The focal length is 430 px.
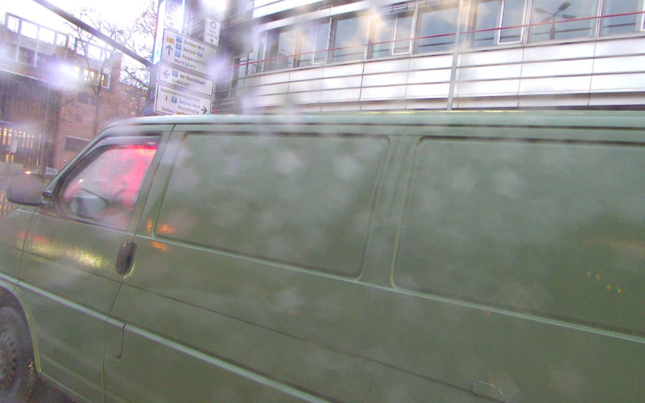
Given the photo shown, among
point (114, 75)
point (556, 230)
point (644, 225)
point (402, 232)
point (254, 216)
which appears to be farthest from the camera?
point (114, 75)

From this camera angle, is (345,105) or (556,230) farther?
(345,105)

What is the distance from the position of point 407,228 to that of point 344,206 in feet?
0.77

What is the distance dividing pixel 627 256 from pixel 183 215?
170 cm

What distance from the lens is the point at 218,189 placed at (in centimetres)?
194

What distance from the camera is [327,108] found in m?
1.77

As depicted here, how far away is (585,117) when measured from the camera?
133 centimetres

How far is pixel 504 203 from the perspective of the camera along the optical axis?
1.34 m

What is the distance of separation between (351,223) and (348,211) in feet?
0.15

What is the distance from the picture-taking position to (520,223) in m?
1.28

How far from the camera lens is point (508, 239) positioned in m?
1.19

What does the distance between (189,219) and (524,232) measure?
4.61 ft

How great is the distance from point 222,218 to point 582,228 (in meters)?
1.29

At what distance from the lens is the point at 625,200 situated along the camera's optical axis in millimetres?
1123

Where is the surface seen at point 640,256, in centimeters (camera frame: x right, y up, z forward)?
(78, -13, 104)

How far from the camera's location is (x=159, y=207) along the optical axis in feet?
6.93

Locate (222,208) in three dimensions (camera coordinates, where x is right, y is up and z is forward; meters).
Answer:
(-0.42, -0.03, 1.85)

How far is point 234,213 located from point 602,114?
133 cm

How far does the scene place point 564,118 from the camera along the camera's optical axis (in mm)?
1304

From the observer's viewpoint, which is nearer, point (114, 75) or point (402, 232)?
point (402, 232)

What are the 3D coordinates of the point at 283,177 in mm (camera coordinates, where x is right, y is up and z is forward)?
(-147, 89, 1658)

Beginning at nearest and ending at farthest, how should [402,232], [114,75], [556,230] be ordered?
1. [556,230]
2. [402,232]
3. [114,75]

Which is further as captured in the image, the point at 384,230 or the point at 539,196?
the point at 384,230
